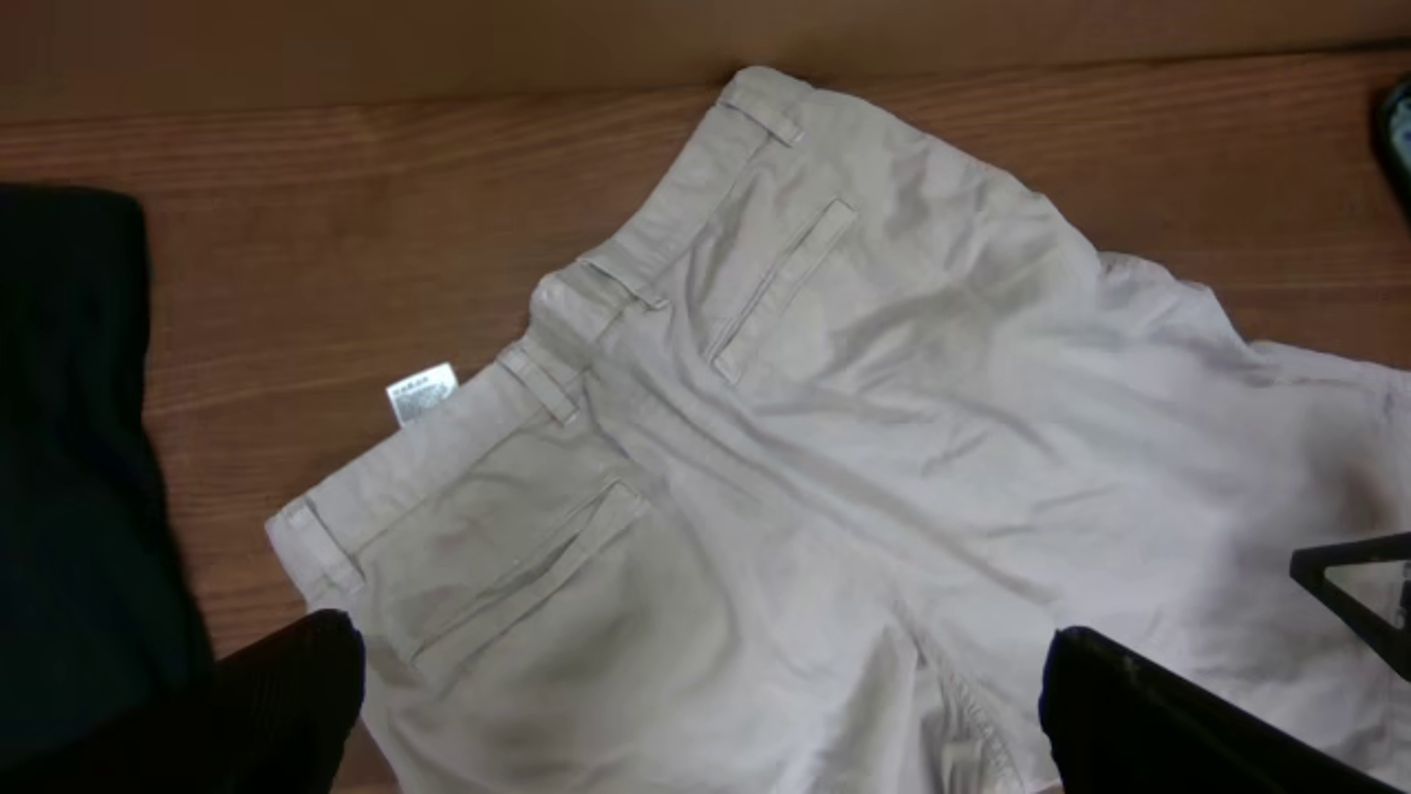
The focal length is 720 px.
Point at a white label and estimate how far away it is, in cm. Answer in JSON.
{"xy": [419, 393], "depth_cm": 40.1}
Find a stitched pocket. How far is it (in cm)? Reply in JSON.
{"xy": [816, 241], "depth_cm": 43.6}
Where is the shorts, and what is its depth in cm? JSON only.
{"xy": [869, 437], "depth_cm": 42.0}
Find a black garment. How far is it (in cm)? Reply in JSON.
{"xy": [100, 618], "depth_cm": 34.8}
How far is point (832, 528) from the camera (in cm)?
41.0
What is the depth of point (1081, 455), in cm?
43.0
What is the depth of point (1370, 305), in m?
0.47
